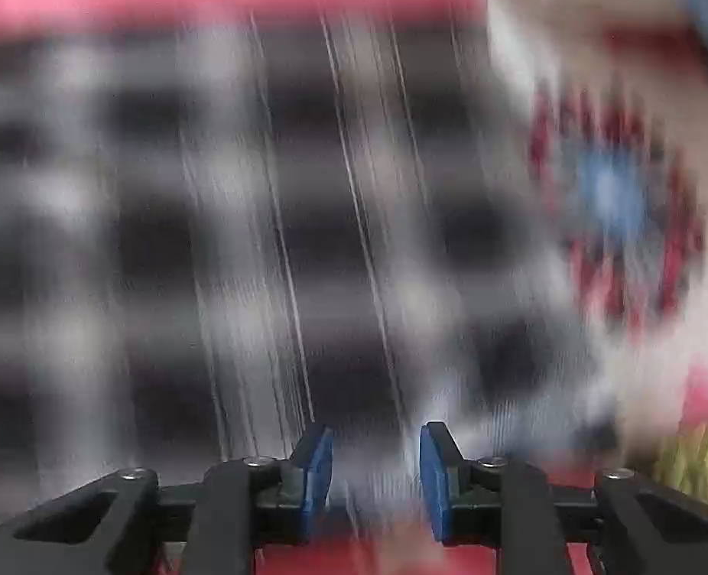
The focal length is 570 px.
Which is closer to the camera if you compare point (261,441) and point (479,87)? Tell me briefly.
The closer one is point (261,441).

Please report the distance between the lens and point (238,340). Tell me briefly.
Maybe 8.5 in.

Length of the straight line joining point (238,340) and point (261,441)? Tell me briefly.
Just about 1.5 in.

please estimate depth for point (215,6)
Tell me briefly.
I'd say 10.4 in.

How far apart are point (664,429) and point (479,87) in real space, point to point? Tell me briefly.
Just about 7.5 in.

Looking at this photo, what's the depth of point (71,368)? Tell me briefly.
About 7.9 in from the camera.

